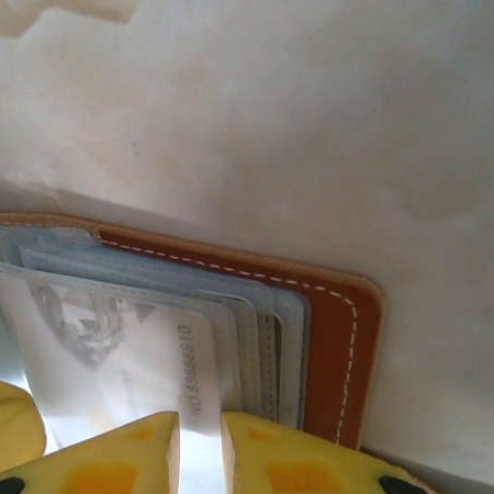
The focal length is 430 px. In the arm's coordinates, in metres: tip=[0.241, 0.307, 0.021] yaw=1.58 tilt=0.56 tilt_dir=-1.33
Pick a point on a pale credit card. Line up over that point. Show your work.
Pale credit card: pixel (123, 351)
Going straight down, the gripper lands at: (204, 428)
Gap right in the picture ≈ -0.019 m
Gap up in the picture ≈ 0.015 m
Picture right, in the arm's axes = (cos(yaw), sin(yaw)) = (cos(1.58), sin(1.58)) = (-0.009, 1.000)
Picture up, in the arm's axes = (-sin(yaw), cos(yaw)) = (-1.000, -0.009)
Move = gap right × picture right + gap up × picture up = -0.019 × (-0.009, 1.000) + 0.015 × (-1.000, -0.009) = (-0.015, -0.019) m
Goal = tip + move = (0.241, 0.307) + (-0.015, -0.019) = (0.226, 0.288) m
Distance to move = √((-0.015)² + (-0.019)²) = 0.024 m
Lined up before the move (within 0.02 m)? 0.024 ≥ 0.02, so no
